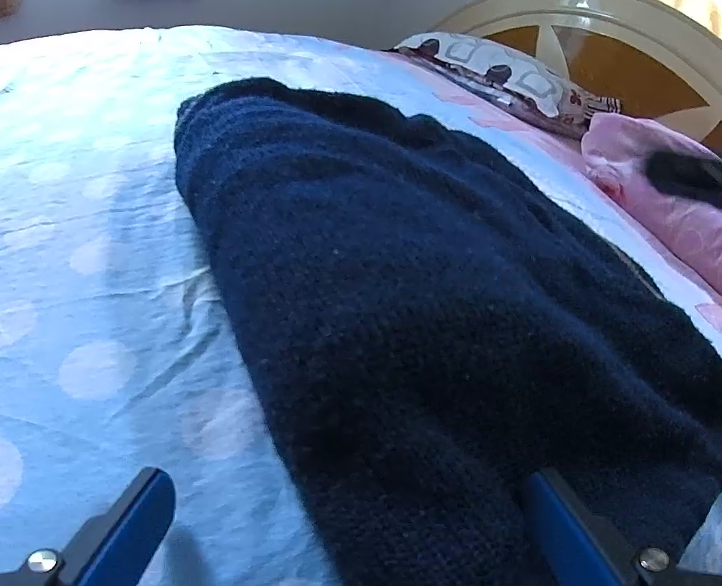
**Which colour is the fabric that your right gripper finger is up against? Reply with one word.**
Navy

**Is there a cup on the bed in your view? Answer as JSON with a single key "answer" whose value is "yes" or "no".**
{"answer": "no"}

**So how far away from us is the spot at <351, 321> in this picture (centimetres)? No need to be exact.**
about 11 centimetres

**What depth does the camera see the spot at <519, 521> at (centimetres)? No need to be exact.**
about 9 centimetres

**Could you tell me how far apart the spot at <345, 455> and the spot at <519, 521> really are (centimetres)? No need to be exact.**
about 5 centimetres

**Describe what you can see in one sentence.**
A dark navy knitted item lies on a bed with a light blue polka-dot sheet, with a patterned pillow, something pink and a curved headboard in the background.

